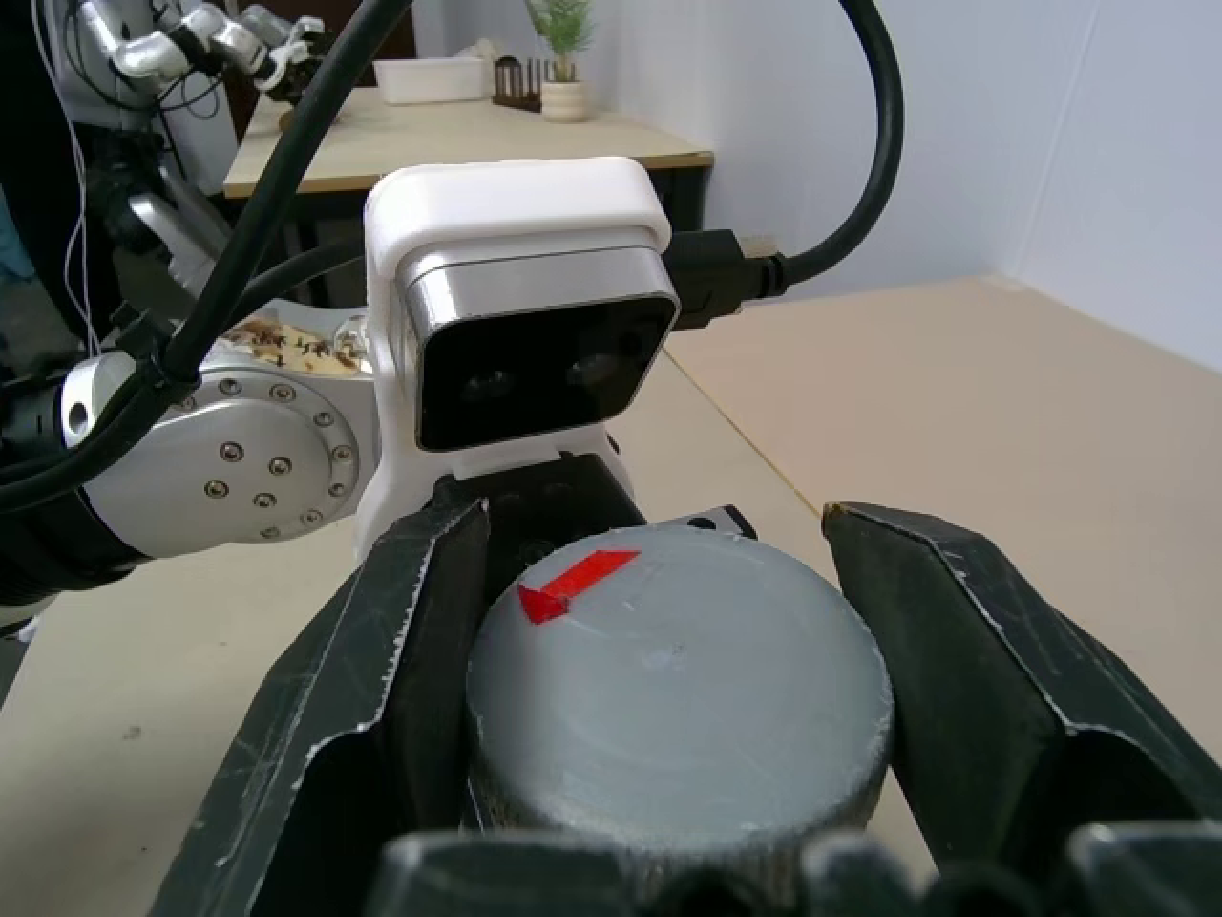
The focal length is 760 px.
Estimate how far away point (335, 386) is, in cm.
19.2
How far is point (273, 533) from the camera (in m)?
0.210
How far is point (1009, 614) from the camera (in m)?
0.067
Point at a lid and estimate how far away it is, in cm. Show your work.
Location: (678, 698)
Edges: (465, 686), (892, 722)
Size in pixels = √((892 - 465)² + (722 - 686)²) = 429 px
Real size ≈ 4.4 cm
Depth = focal length × real size / size in pixels = 760 × 4.4 / 429 = 7.8 cm
